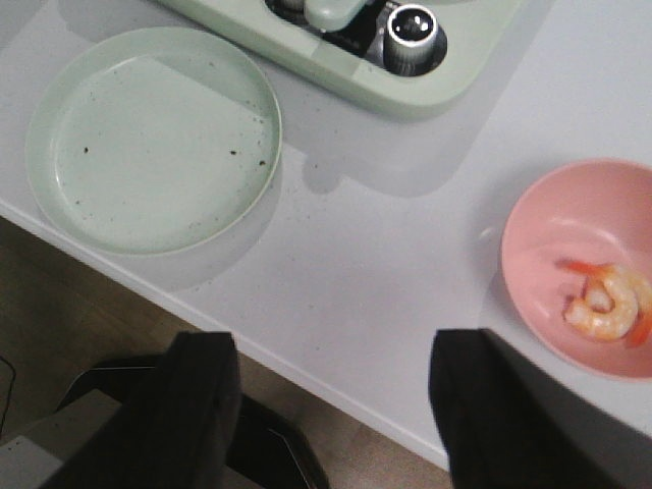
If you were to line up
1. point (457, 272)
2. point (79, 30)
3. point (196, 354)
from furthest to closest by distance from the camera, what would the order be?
point (79, 30)
point (457, 272)
point (196, 354)

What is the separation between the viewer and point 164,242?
14.00 inches

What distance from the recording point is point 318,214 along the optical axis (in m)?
0.366

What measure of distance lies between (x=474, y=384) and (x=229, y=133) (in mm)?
321

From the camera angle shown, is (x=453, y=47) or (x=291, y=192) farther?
(x=291, y=192)

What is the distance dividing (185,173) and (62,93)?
11.6cm

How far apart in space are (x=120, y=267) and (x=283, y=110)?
0.549ft

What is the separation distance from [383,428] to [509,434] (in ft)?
0.867

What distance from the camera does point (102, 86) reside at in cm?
39.5

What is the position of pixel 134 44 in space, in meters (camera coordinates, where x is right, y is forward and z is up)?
(-0.146, 0.393, 0.147)

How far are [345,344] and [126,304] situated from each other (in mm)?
930

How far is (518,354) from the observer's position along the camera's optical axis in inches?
3.79

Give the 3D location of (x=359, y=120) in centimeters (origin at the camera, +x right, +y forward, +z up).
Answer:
(2.8, 38.6, 8.6)

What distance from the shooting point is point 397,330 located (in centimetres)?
34.2

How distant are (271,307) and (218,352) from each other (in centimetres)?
25.1

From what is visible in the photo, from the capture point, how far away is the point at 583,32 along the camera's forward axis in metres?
0.404

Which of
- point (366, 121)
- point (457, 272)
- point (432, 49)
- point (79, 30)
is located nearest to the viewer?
point (432, 49)

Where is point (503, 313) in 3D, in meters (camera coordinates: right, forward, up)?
(0.124, 0.345, -0.055)

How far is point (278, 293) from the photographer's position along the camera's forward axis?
0.350 metres

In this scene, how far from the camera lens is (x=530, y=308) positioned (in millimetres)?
335

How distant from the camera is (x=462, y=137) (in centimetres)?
38.2

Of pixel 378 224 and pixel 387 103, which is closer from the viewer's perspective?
pixel 387 103

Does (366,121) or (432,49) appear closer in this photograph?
(432,49)
